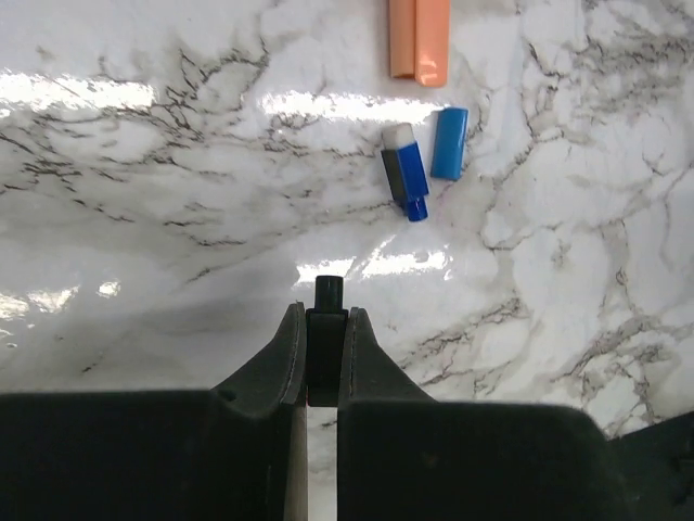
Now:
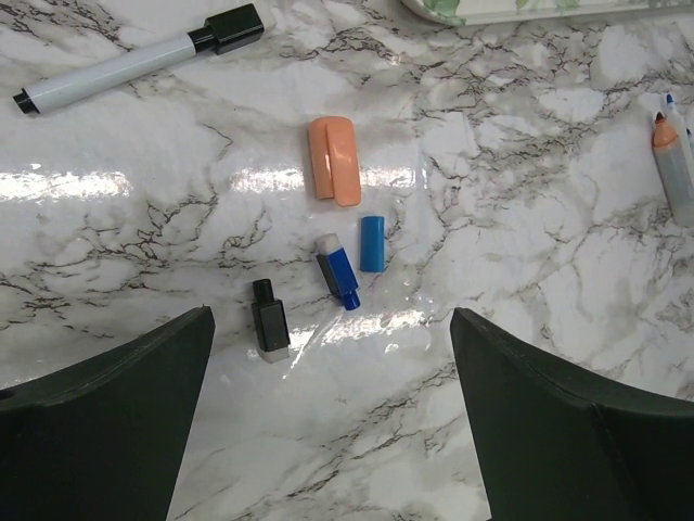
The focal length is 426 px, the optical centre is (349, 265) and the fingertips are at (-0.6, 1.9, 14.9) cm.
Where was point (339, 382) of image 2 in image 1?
[391, 306]
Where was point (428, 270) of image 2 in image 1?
[506, 187]
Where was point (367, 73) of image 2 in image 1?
out of view
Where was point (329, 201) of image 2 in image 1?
[404, 80]
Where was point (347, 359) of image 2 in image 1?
[403, 281]
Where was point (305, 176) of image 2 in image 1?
[378, 45]
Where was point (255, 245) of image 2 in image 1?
[310, 128]
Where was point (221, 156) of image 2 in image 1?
[278, 3]
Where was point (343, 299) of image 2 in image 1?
[408, 206]
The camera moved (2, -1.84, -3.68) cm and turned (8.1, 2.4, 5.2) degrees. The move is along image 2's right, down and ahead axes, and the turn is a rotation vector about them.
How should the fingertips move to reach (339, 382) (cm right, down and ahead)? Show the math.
Same point in image 1: (391, 306)
Lens distortion: small
Without the rotation = (391, 306) rotated by (-8.1, -2.4, -5.2) degrees = (380, 364)
Parallax in x = 380 - 339 = 41 px
Pixels from centre = 380 - 349 = 31 px
Depth = (focal length × move right - pixels from centre × move ahead) / parallax = (426 × 2 - 31 × (-3.68)) / 41 = (852 - (-114.08)) / 41 = 966.08 / 41 = 23.6 cm
Right of the camera = (x - centre x) × depth / focal length = (339 - 349) × 23.6 / 426 = -0.6 cm
Down from the camera = (y - centre y) × depth / focal length = (382 - 265) × 23.6 / 426 = 6.5 cm
From the fingertips = (right, down, depth) - fingertips = (-0.6, 6.5, 23.6) - (-0.6, 1.9, 14.9) = (0.0, 4.6, 8.7) cm
If I closed now, would that point be between the fingertips? no
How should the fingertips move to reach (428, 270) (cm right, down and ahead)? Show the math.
Same point in image 1: (506, 187)
Lens distortion: small
Without the rotation = (506, 187) rotated by (-8.1, -2.4, -5.2) degrees = (479, 236)
Parallax in x = 479 - 428 = 51 px
Pixels from centre = 479 - 349 = 130 px
Depth = (focal length × move right - pixels from centre × move ahead) / parallax = (426 × 2 - 130 × (-3.68)) / 51 = (852 - (-478.4)) / 51 = 1330.4 / 51 = 26.1 cm
Right of the camera = (x - centre x) × depth / focal length = (428 - 349) × 26.1 / 426 = 4.8 cm
Down from the camera = (y - centre y) × depth / focal length = (270 - 265) × 26.1 / 426 = 0.3 cm
From the fingertips = (right, down, depth) - fingertips = (4.8, 0.3, 26.1) - (-0.6, 1.9, 14.9) = (5.4, -1.6, 11.2) cm
If I closed now, would that point be between the fingertips? no
